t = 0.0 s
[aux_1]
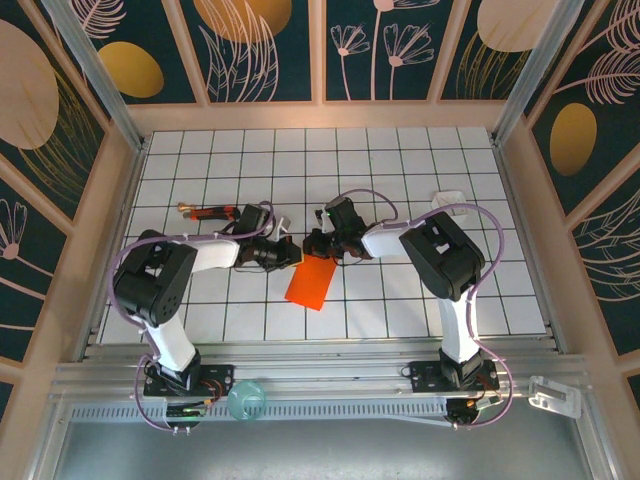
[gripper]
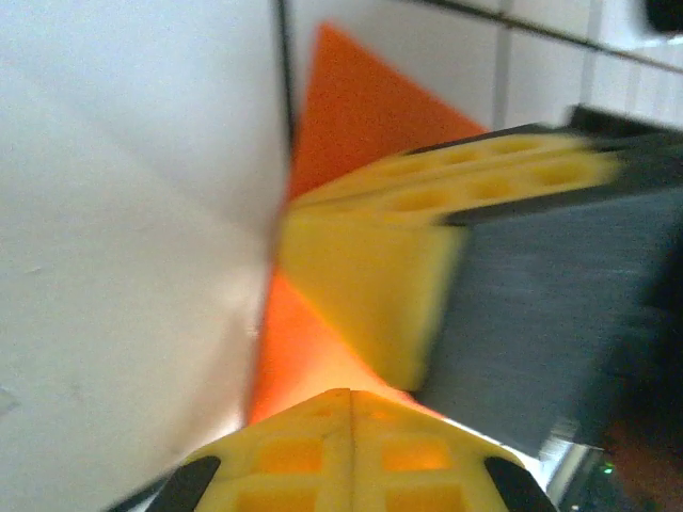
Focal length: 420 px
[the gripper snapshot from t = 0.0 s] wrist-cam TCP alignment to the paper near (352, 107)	right: 0 inches / up: 2 inches
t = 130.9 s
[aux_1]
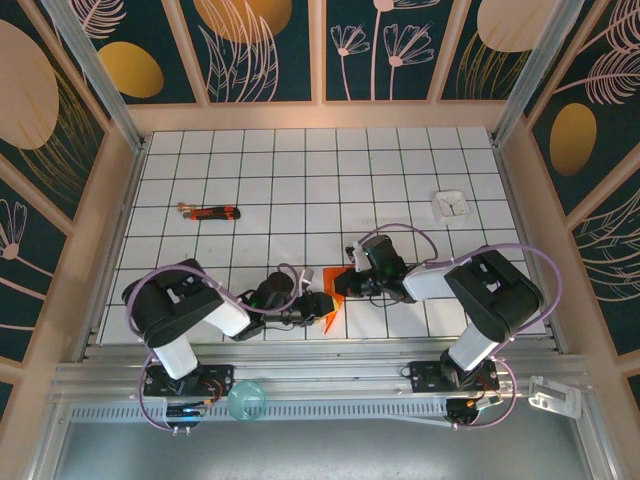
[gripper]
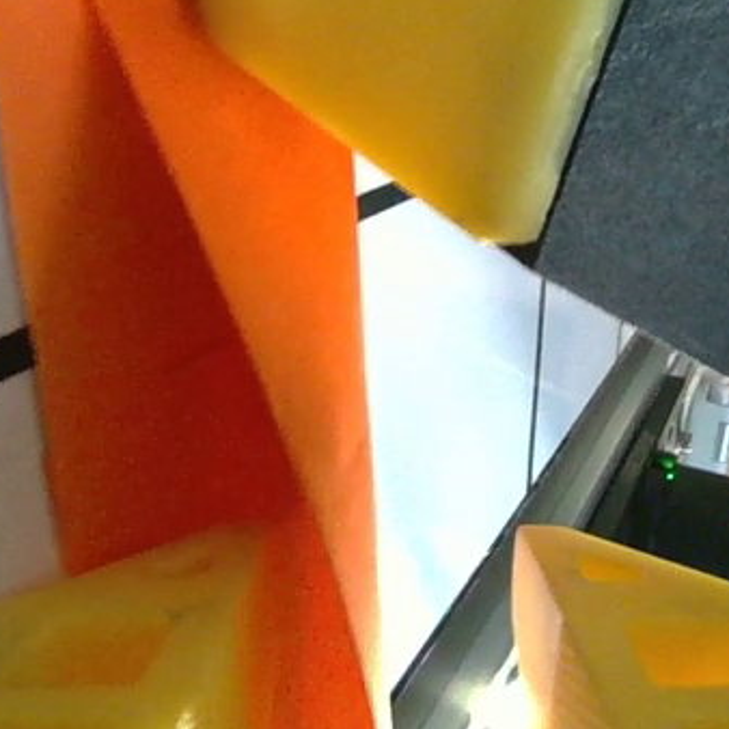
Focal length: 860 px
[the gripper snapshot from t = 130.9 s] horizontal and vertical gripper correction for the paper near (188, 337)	left: 1 inch / up: 1 inch
